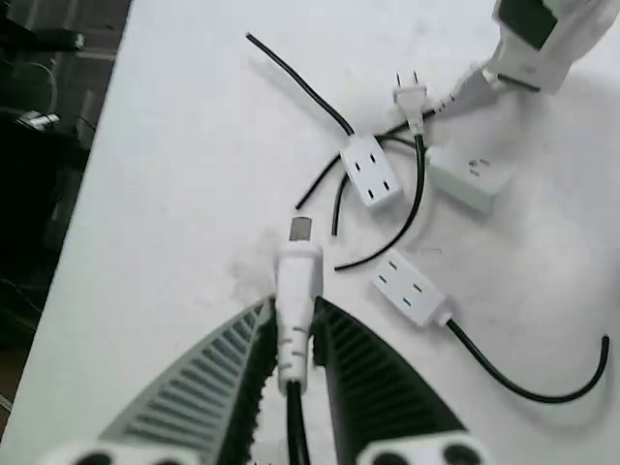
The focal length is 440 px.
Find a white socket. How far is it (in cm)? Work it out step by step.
Position in the image: (411, 287)
Opposite edges: (379, 263), (444, 324)
Apparent size = √((444 - 379)² + (324 - 263)²) = 89 px
Real size ≈ 6.0 cm
Distance = focal length × real size / apparent size = 440 × 6.0 / 89 = 29.7 cm
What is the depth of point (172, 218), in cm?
40.4
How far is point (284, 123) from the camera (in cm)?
36.9
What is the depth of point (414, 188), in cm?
31.6
